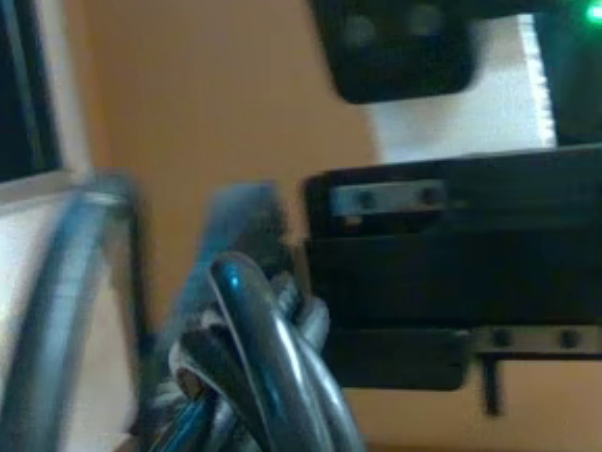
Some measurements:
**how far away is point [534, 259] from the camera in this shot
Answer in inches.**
7.4

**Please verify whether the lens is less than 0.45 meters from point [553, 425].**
No

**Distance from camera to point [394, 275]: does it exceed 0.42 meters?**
No

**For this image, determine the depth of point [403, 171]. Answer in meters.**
0.200

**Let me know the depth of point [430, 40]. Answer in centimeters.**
18.2

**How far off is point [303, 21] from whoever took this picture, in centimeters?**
82.1

